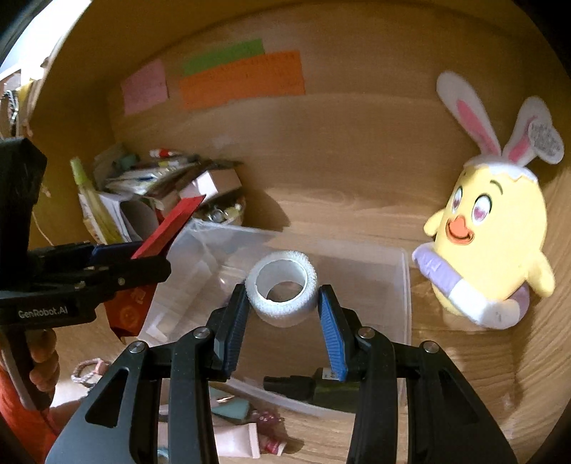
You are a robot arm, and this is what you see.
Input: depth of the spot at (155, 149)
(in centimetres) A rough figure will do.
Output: 37 centimetres.
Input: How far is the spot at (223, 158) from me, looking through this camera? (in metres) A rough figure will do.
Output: 0.34 metres.
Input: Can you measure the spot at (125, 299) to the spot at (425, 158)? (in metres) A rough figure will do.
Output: 0.35 metres.
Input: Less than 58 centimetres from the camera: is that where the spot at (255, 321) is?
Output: Yes.
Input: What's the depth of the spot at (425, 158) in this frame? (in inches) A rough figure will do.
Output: 9 inches.
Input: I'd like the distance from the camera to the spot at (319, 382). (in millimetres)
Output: 141 millimetres.
